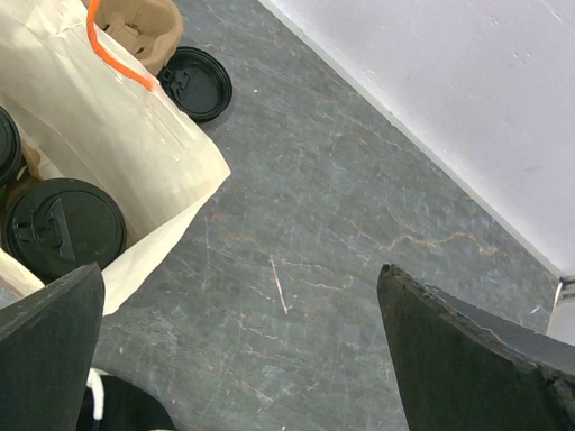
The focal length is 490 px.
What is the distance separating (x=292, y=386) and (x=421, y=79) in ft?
1.435

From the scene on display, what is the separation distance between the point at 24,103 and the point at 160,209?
6.88 inches

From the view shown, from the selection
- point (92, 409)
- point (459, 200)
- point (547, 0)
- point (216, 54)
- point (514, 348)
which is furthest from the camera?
point (459, 200)

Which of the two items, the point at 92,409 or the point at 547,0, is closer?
the point at 92,409

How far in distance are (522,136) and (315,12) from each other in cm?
32.5

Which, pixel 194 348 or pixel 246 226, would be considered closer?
pixel 194 348

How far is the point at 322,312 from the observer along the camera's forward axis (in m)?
0.575

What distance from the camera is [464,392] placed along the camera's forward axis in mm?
94

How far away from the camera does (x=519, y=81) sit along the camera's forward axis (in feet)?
2.024

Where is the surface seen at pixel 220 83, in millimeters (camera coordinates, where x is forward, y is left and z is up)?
(583, 82, 159)

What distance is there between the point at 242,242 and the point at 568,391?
499 millimetres

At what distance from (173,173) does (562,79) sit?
494 mm

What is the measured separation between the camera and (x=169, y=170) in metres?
0.319

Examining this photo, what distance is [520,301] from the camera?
28.54 inches

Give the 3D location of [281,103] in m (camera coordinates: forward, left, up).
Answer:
(0.642, 0.009, 0.147)

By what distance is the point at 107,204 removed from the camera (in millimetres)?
370

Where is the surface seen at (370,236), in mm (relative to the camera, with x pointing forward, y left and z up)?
(640, -105, -27)

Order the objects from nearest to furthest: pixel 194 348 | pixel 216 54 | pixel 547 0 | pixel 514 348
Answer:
pixel 514 348
pixel 194 348
pixel 547 0
pixel 216 54

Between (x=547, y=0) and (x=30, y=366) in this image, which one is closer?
(x=30, y=366)

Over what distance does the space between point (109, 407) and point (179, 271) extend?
15.6 centimetres

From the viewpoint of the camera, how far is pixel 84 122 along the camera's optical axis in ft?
1.233

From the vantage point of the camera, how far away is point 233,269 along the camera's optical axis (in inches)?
21.29

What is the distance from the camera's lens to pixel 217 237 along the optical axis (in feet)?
1.786
